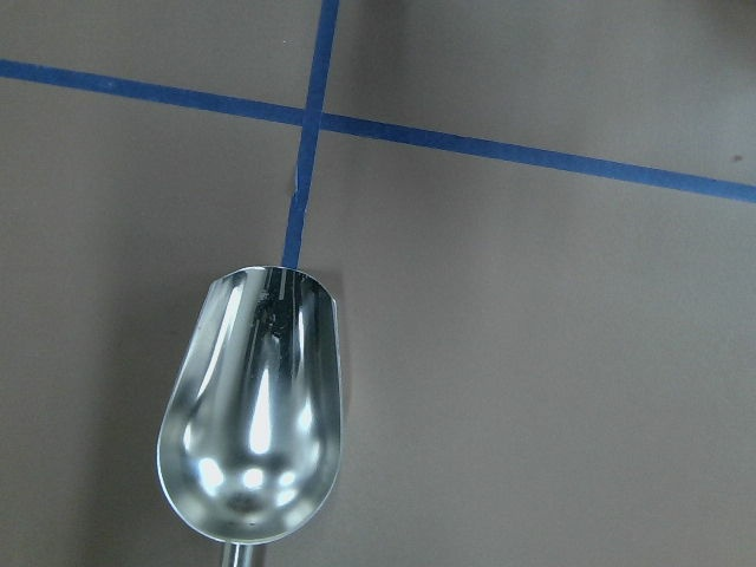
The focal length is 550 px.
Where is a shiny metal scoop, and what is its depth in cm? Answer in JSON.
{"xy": [251, 431], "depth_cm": 29.9}
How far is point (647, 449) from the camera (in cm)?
34.0
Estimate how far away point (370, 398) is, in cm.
33.3
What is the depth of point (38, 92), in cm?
31.6
